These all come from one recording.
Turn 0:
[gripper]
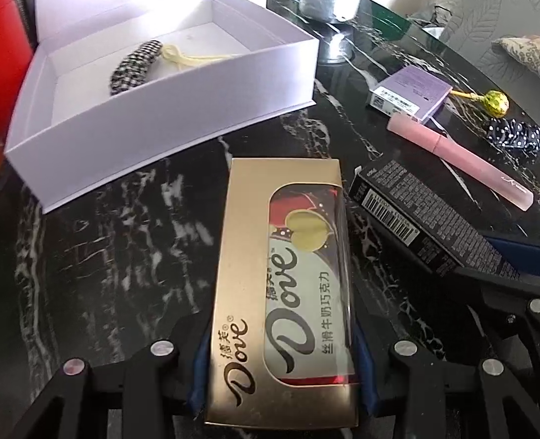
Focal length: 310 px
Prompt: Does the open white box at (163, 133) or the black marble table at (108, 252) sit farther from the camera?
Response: open white box

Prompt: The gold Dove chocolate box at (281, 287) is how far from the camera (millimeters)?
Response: 92

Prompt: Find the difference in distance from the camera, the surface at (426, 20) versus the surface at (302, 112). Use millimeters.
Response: 1242

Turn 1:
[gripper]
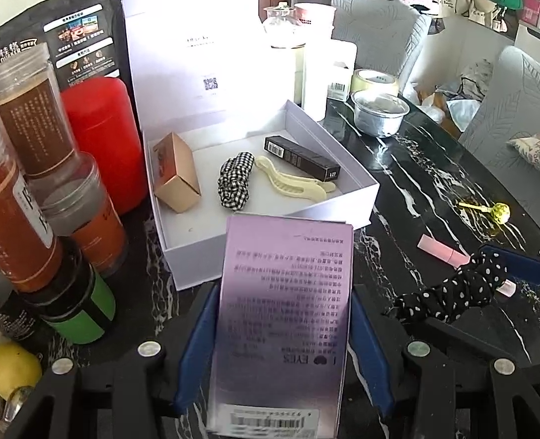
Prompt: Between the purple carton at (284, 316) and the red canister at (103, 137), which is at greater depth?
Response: red canister

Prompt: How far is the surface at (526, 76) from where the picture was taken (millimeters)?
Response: 429

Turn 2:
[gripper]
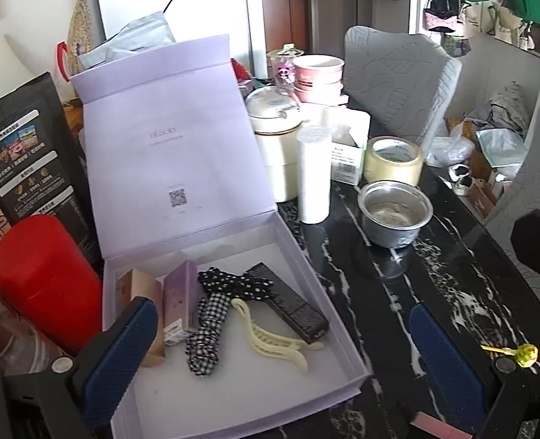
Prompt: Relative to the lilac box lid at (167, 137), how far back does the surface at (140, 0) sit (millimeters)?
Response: 310

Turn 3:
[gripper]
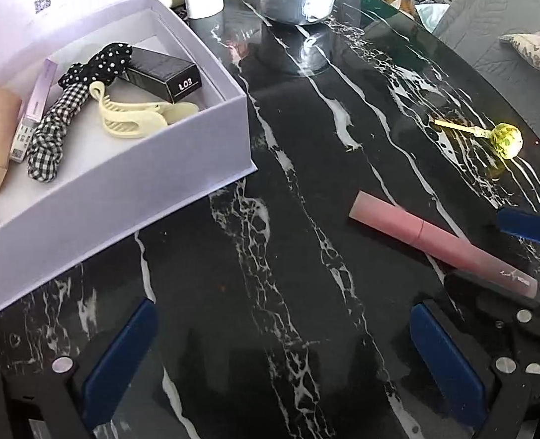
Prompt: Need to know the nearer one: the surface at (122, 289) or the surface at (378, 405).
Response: surface at (378, 405)

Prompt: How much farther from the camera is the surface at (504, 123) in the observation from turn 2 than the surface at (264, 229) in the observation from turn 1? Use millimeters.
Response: 1302

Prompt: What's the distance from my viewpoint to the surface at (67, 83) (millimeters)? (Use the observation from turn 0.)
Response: 263

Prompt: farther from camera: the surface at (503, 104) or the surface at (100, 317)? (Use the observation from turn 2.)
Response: surface at (503, 104)

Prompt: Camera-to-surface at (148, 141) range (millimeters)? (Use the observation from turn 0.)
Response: 183

